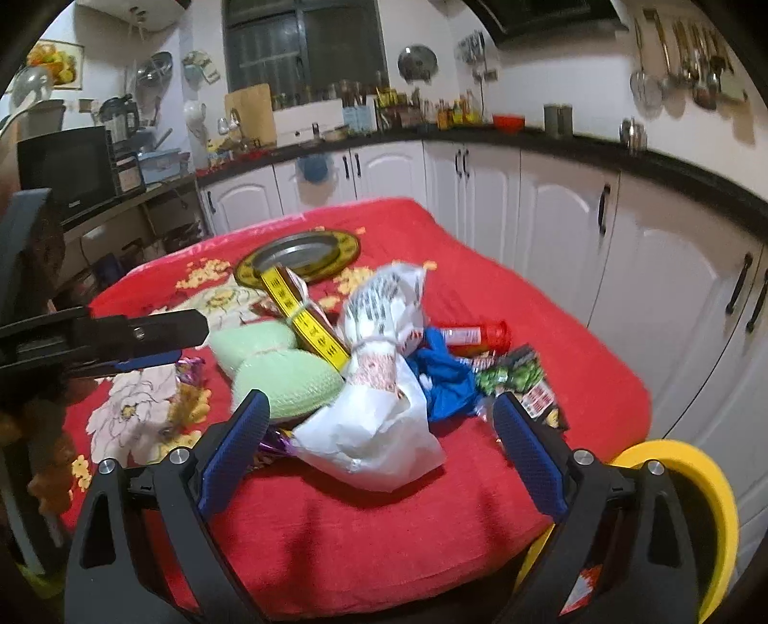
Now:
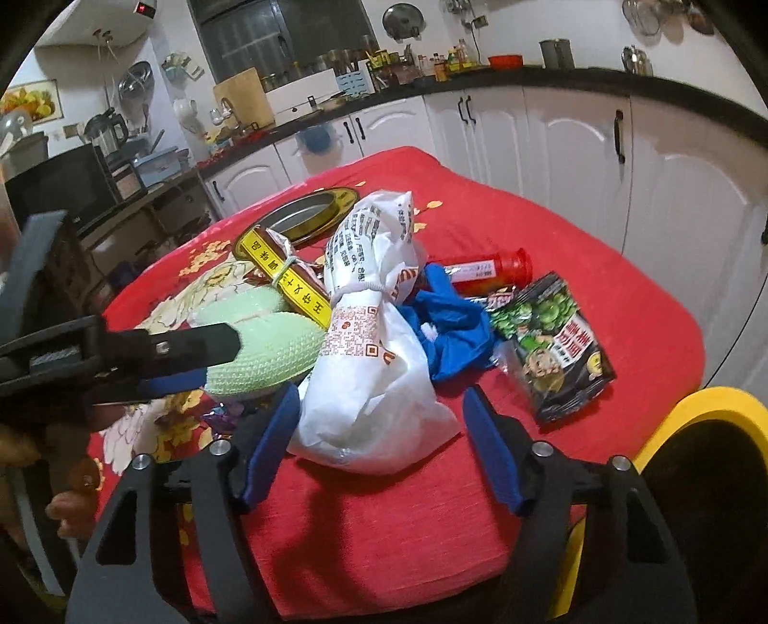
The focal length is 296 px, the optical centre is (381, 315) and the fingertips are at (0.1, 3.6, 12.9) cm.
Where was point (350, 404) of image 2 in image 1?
[370, 423]
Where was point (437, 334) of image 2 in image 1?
[432, 384]
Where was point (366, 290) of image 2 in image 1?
[384, 342]
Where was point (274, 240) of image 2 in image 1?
[292, 281]
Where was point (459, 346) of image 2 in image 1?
[449, 396]
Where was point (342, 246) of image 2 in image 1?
[367, 303]
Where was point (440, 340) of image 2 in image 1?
[434, 389]
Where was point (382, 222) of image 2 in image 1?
[400, 288]
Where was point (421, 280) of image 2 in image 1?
[424, 339]
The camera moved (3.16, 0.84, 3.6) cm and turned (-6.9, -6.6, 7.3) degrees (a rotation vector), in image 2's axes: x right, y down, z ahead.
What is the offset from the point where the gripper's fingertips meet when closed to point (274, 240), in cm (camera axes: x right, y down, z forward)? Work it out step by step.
In image 1: (292, 281)
Lens distortion: too large to triangulate
Depth by eye ~ 22.5 cm
Right of the camera ~ -8.8 cm
Down from the camera ~ -6.1 cm
Offset = (right, down, depth) - fingertips = (-8.8, -6.1, 22.5) - (0.1, 3.6, 12.9) = (-8.9, -9.7, 9.6) cm
Is that point where the fingertips would close? no
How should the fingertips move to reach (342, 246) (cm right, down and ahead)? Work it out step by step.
In image 1: (367, 303)
Lens distortion: small
Without the rotation = (367, 303) rotated by (6.9, 6.6, -7.3) degrees = (397, 267)
Disparity in x = 397 - 342 = 55 px
Pixels from centre = 397 - 381 = 16 px
Depth = (focal length * move right - pixels from centre * move ahead) / disparity = (296 * 3.16 - 16 * 3.6) / 55 = (935.36 - 57.6) / 55 = 877.76 / 55 = 16.0 cm
Right of the camera = (x - centre x) * depth / focal length = (342 - 381) * 16.0 / 296 = -2.1 cm
Down from the camera = (y - centre y) * depth / focal length = (246 - 315) * 16.0 / 296 = -3.7 cm
Offset = (right, down, depth) - fingertips = (-2.1, -3.7, 16.0) - (0.1, 3.6, 12.9) = (-2.2, -7.3, 3.1) cm
Is that point where the fingertips would close? no
